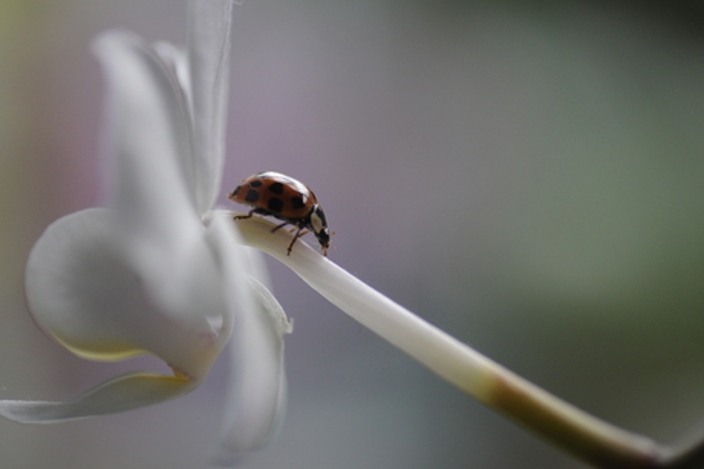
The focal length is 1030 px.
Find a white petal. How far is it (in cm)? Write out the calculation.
Position in the image: (251, 357)
Edges: (224, 216), (254, 446)
Span in pixels = √((254 - 224)² + (446 - 216)²) = 232 px
True span ≈ 1.5 cm
Distance = focal length · true span / span in pixels = 1030 · 1.5 / 232 = 6.7 cm
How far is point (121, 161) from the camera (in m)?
0.064
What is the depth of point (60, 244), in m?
0.068
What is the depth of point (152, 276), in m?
0.067
